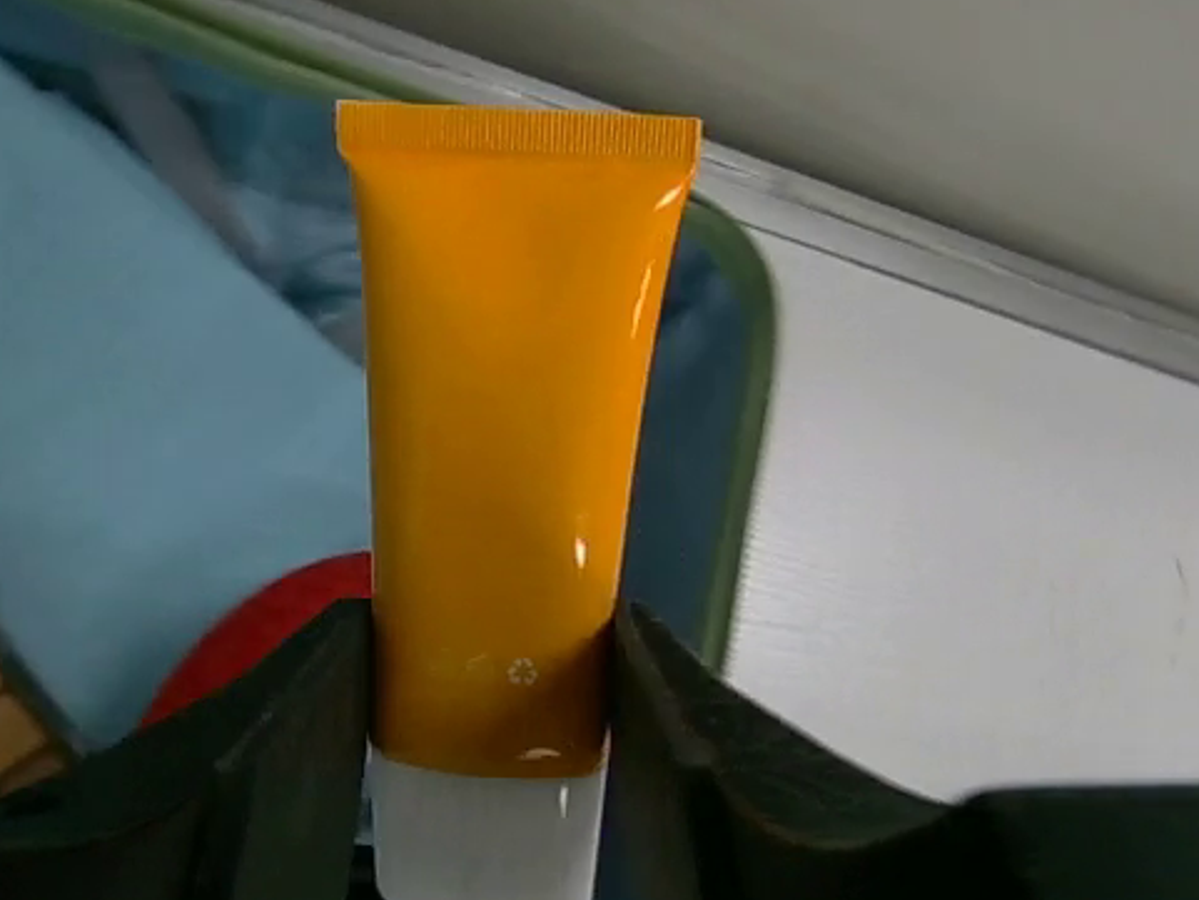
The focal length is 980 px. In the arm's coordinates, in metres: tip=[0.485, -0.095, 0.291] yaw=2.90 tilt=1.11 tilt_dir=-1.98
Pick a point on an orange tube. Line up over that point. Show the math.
Orange tube: pixel (517, 230)
Spot straight below the gripper: (489, 618)
Error right in the picture ~ -0.009 m (measured parallel to the ground, though from here the point appears right of the landing spot)
Error up in the picture ~ 0.043 m
Picture right, in the arm's axes = (cos(yaw), sin(yaw)) = (cos(2.90), sin(2.90)) = (-0.971, 0.239)
Picture up, in the arm's axes = (-sin(yaw), cos(yaw)) = (-0.239, -0.971)
Move = error right * picture right + error up * picture up = -0.009 * (-0.971, 0.239) + 0.043 * (-0.239, -0.971) = (-0.002, -0.044) m
New position = tip + move = (0.485, -0.095) + (-0.002, -0.044) = (0.483, -0.139) m
Distance to move = sqrt((-0.002)**2 + (-0.044)**2) = 0.044 m
Lined up before moving (within 0.02 m)? 0.044 >= 0.02, so no
